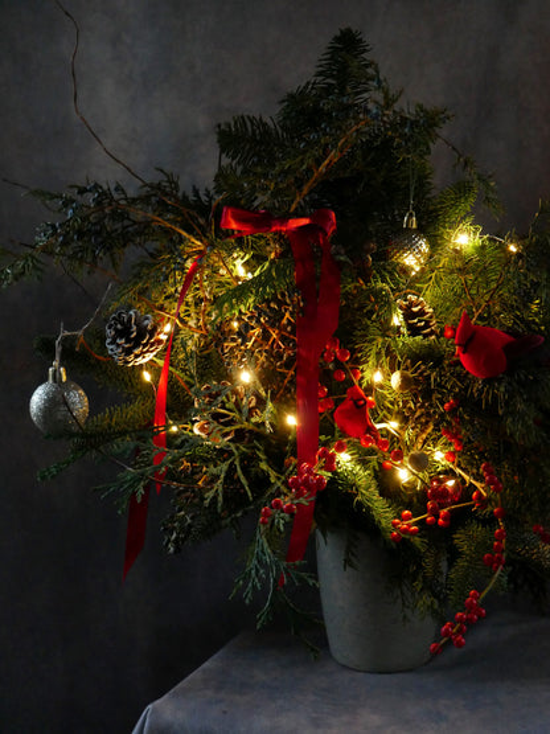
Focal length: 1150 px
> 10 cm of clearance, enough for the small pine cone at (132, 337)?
Yep.
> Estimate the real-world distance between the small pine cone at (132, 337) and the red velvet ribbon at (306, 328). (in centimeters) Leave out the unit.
18.6
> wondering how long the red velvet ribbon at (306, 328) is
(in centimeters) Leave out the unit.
32.6
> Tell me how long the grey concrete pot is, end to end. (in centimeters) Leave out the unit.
17.8
